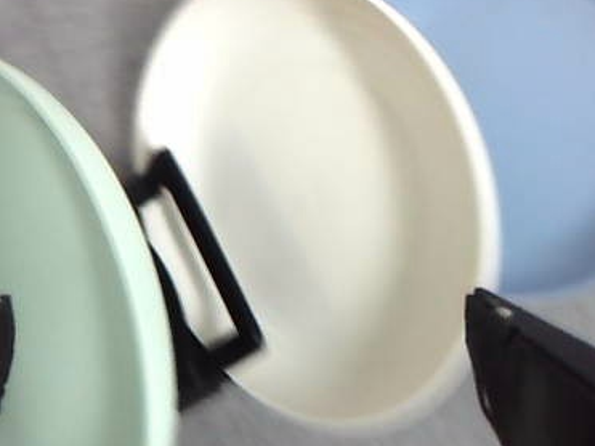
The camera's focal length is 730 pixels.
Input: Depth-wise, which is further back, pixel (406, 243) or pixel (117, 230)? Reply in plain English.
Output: Of pixel (406, 243) and pixel (117, 230), the one sitting further away is pixel (406, 243).
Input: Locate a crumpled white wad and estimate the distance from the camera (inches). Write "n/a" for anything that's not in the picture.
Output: n/a
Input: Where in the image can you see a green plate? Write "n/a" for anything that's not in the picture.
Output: (13, 201)
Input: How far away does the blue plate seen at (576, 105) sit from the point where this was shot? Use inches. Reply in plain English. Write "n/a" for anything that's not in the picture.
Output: The camera depth at the blue plate seen at (576, 105) is 15.8 inches.
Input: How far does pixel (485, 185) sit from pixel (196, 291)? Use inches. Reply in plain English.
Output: Measured point to point, pixel (196, 291) and pixel (485, 185) are 6.8 inches apart.
